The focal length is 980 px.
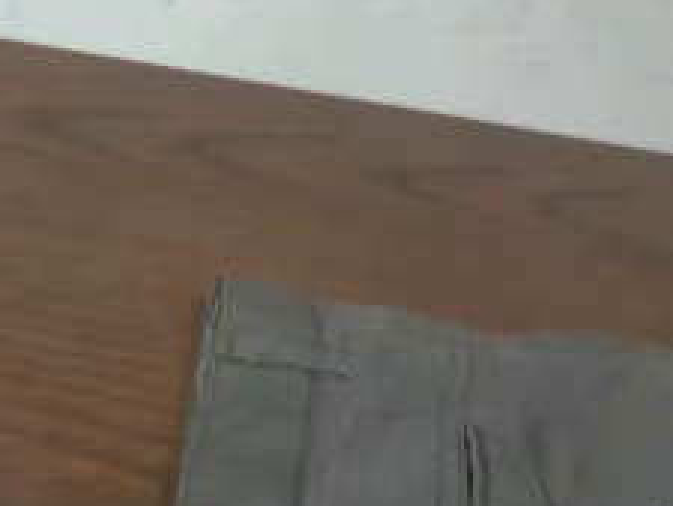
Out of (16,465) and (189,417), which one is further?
(189,417)

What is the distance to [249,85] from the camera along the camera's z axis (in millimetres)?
593

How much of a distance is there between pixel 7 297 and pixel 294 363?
116 mm

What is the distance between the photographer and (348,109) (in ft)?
1.99

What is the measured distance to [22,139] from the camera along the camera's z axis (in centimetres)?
47.0

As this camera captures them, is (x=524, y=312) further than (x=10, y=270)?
Yes

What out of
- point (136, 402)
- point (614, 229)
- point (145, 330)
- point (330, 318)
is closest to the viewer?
point (136, 402)

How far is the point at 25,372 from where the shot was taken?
0.34 meters

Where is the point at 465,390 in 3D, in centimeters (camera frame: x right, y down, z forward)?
(4.9, 5.5, 40.8)

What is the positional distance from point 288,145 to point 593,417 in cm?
22.0

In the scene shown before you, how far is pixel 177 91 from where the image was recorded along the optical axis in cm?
56.3

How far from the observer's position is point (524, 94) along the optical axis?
638mm

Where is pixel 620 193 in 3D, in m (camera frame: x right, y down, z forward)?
(0.165, -0.036, 0.614)

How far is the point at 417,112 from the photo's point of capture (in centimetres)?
63.2

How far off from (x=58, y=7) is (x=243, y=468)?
0.33 m

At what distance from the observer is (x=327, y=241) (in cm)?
47.3

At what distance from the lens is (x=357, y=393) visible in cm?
38.6

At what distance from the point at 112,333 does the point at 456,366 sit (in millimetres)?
144

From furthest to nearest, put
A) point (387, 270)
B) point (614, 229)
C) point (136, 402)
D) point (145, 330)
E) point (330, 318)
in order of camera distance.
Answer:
point (614, 229)
point (387, 270)
point (330, 318)
point (145, 330)
point (136, 402)

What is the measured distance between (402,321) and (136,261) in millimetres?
118

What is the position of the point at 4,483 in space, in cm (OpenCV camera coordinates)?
(-10.5, 7.3, 29.7)
